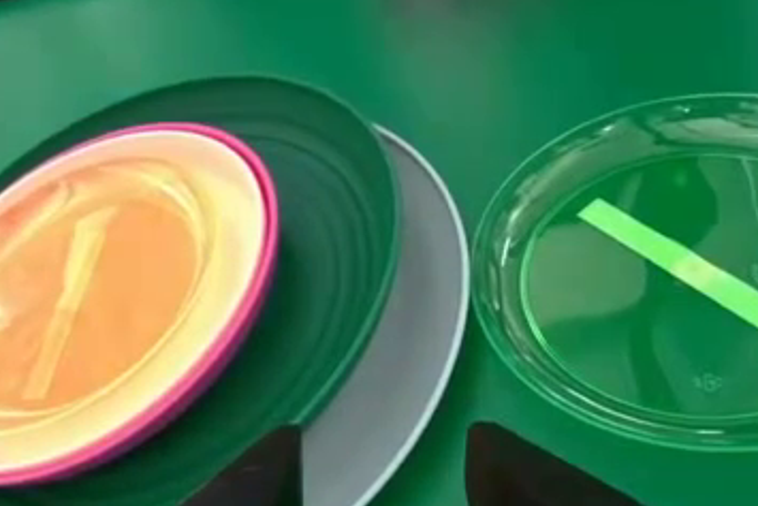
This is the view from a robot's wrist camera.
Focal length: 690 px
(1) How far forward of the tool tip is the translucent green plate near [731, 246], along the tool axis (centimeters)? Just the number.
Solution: 14.9
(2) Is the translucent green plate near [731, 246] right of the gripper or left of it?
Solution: right
